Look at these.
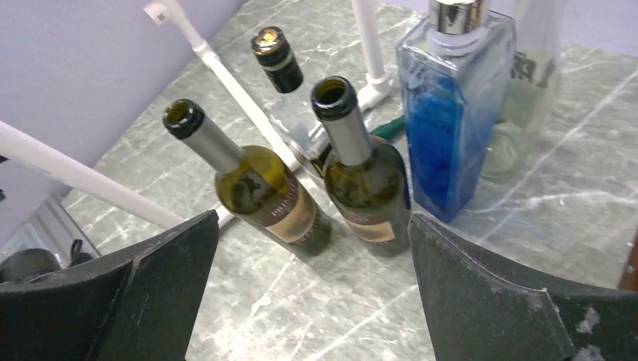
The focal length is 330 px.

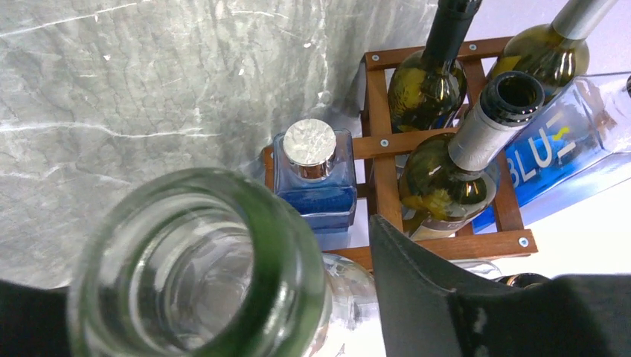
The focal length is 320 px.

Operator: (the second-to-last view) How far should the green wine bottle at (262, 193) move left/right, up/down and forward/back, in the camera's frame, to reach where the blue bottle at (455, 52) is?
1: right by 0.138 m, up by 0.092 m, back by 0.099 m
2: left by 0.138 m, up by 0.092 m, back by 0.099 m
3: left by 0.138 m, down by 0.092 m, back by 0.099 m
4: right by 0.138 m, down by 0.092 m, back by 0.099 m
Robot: 1
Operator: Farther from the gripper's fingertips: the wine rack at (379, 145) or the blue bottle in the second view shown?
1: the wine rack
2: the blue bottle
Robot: 1
